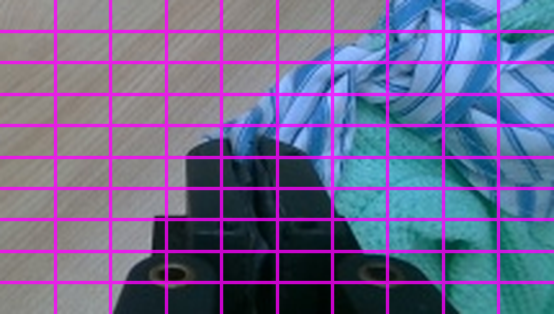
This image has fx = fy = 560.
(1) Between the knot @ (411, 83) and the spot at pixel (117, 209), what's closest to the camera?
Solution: knot @ (411, 83)
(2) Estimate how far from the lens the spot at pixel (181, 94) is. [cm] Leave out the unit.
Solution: 20.1
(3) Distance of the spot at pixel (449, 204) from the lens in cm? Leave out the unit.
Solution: 11.7
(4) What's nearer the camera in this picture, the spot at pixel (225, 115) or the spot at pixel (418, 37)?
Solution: spot at pixel (418, 37)
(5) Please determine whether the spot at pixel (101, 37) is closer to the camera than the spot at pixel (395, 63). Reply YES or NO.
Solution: NO.
